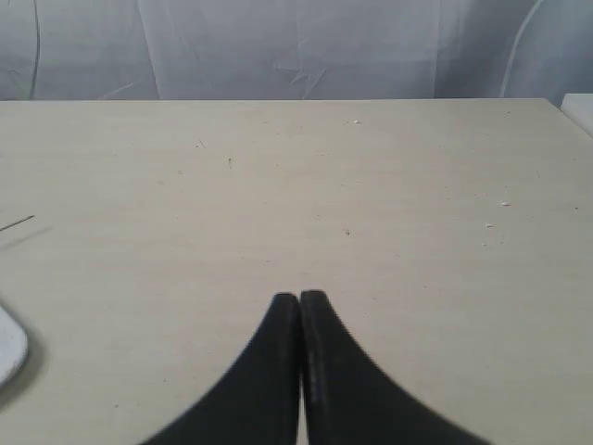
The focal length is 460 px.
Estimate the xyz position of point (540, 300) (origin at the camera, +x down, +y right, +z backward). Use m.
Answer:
(0.073, 0.183, -0.344)

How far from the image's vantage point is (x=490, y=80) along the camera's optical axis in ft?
2.472

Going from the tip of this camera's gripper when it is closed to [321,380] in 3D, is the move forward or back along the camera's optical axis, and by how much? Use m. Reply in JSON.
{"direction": "back", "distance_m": 0.043}

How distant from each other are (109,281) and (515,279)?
0.320 m

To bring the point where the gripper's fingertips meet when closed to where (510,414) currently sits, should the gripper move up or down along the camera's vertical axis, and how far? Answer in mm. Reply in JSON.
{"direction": "down", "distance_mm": 91}

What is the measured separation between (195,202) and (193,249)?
72 mm

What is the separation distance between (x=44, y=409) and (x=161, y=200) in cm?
21.9

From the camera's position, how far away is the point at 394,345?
0.311 meters

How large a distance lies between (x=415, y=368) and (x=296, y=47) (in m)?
0.555

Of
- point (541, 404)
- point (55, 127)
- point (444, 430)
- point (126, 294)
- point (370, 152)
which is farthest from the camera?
point (55, 127)

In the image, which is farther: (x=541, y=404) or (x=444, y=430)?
(x=541, y=404)

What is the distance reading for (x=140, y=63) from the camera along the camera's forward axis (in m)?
0.749

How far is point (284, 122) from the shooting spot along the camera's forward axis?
599 mm

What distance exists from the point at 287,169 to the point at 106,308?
9.39 inches

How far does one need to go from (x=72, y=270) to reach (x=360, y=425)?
365 mm

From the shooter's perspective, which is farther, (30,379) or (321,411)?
(30,379)

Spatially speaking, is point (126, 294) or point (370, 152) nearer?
point (126, 294)

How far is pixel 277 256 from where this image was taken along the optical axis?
1.264ft

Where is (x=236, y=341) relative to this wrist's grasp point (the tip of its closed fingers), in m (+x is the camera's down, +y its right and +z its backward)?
(0.061, -0.042, -0.194)

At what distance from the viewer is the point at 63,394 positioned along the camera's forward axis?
28.3 centimetres

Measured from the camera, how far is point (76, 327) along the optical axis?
0.325m

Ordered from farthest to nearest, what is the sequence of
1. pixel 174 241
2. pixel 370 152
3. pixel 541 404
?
pixel 370 152
pixel 174 241
pixel 541 404

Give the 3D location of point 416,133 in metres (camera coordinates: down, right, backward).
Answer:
(-0.086, 0.151, -0.569)

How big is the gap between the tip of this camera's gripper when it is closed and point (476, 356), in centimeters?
22.9

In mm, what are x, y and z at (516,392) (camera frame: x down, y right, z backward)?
(116, 136, -283)

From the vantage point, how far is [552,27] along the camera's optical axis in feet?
2.310

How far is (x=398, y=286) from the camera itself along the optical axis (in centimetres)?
35.6
